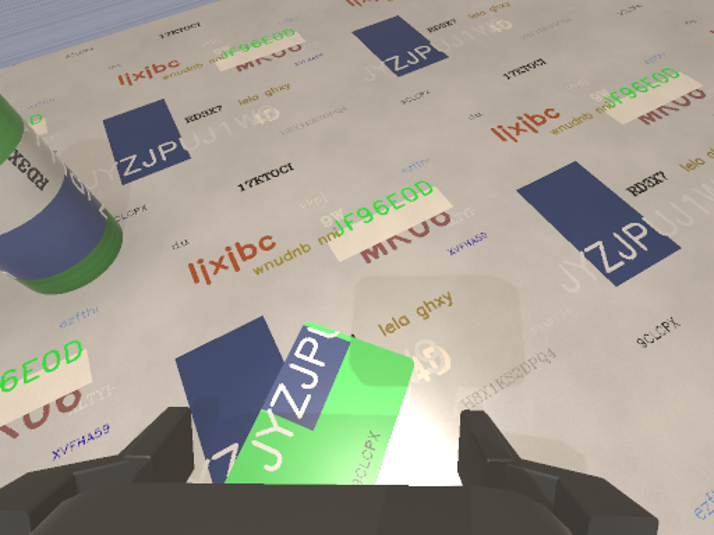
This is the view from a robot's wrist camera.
### Could you tell me how far apart the card at (325, 413) and point (650, 60) really are? Answer in cm.
31.5 cm

### Please tell me the depth of the card at (325, 413) as seen from the camera. Answer in cm.
16.5 cm

### Can you tell if point (67, 351) is closer to the camera than point (650, 60)? Reply YES or NO.
YES

### What is the Euclidean distance between point (427, 144) and point (67, 351)? Answer in cm.
22.0 cm

### Is point (328, 34) more than 50 cm from where the picture was taken? Reply YES or NO.
NO

